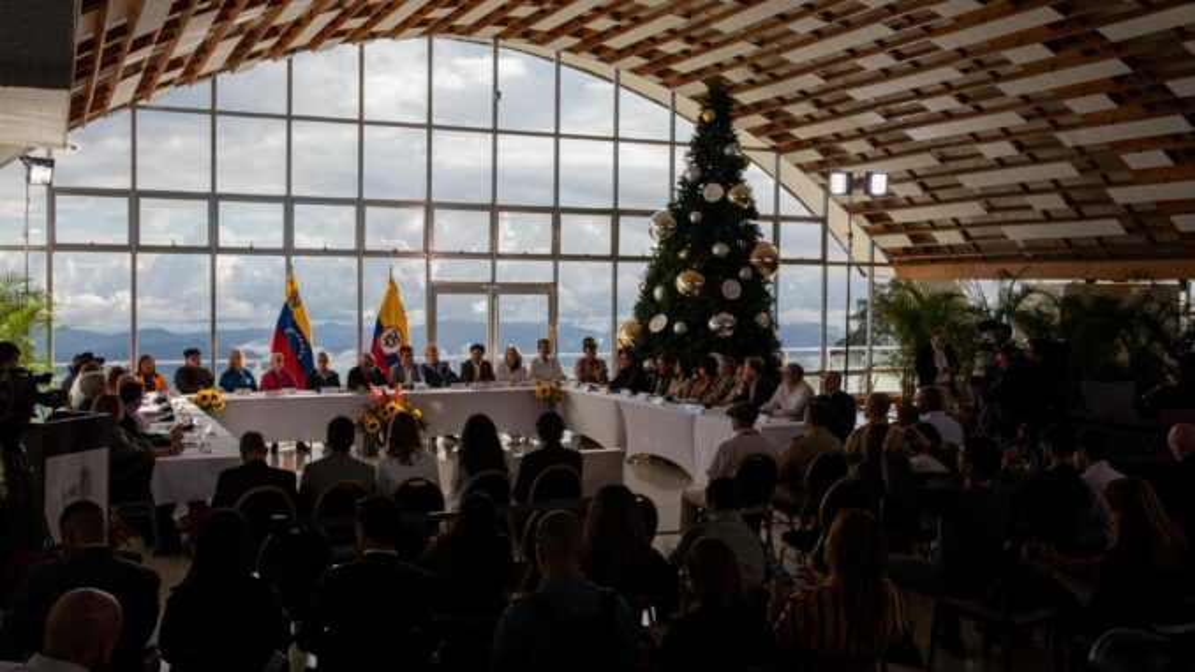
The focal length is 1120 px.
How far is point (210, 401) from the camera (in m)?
10.977
